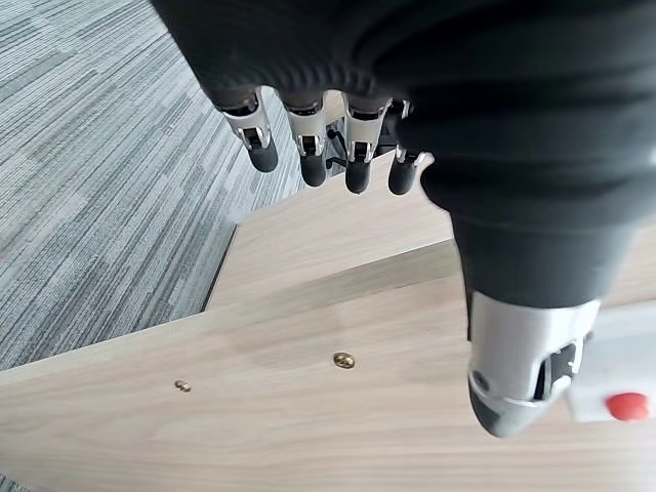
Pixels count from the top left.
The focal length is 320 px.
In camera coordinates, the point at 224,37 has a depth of 0.07 meters.
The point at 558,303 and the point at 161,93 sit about 1.24 meters from each other.
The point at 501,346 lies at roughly 0.07 meters from the camera.
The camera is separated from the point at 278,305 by 0.14 meters.
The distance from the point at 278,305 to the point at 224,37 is 0.10 meters.
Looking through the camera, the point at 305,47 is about 0.06 meters away.
